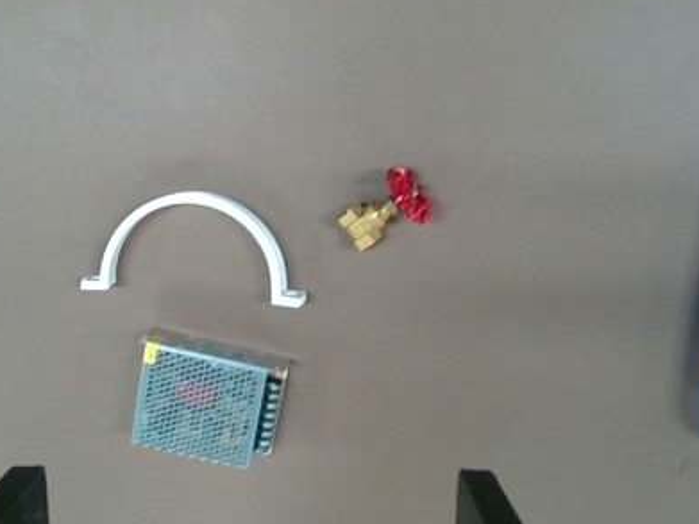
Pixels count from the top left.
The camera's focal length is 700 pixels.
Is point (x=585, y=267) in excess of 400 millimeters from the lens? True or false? True.
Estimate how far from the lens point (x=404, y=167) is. About 593 millimeters.
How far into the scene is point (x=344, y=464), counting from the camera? About 654 millimeters.
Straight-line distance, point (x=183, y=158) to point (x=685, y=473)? About 530 millimeters.
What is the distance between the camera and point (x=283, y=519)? About 668 millimeters.
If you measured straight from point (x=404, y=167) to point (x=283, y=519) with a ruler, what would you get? About 354 millimeters.
